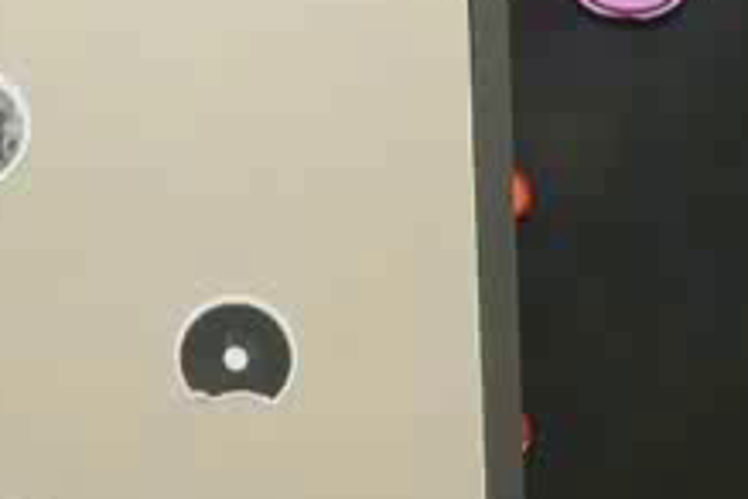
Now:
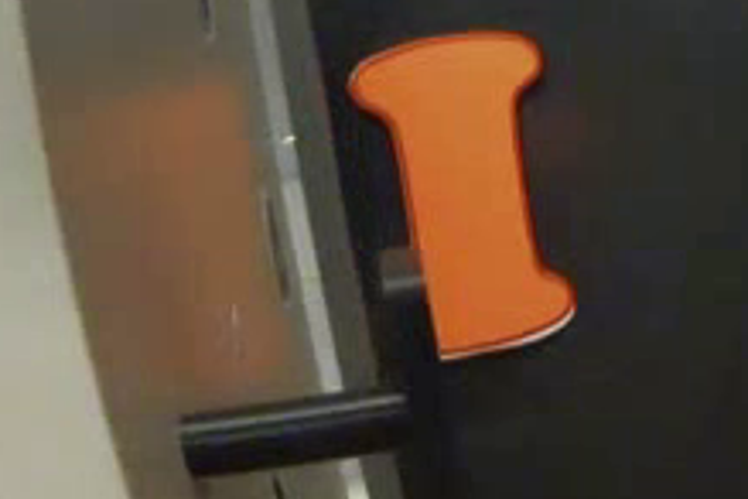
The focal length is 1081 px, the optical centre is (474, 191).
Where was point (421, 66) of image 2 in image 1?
hidden
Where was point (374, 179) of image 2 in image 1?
hidden
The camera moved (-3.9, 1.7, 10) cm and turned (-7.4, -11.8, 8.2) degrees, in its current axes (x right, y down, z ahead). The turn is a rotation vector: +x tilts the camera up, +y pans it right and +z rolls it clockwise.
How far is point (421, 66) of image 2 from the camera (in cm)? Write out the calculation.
In image 1: hidden, so can't triangulate
Depth ≈ 43.5 cm
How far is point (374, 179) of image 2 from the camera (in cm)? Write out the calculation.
In image 1: hidden, so can't triangulate
Depth ≈ 43.9 cm
